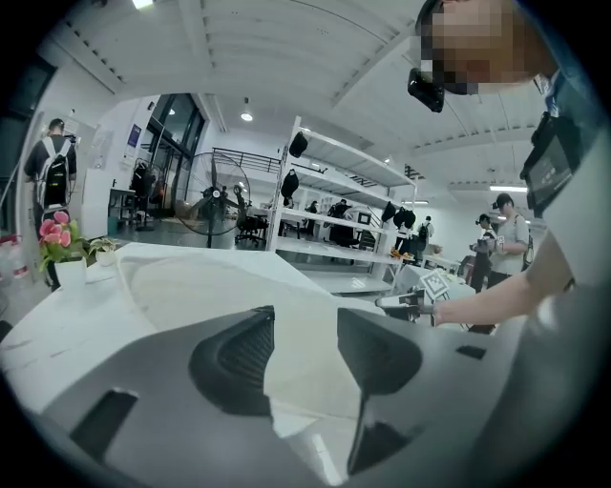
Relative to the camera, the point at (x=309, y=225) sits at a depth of 6.46 m.
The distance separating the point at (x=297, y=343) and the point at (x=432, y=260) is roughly 3.02 m.
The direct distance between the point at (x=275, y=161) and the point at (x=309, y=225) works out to 3.74 m.
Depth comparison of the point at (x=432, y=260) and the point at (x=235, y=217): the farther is the point at (x=432, y=260).
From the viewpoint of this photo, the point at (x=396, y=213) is 1.82 m away.
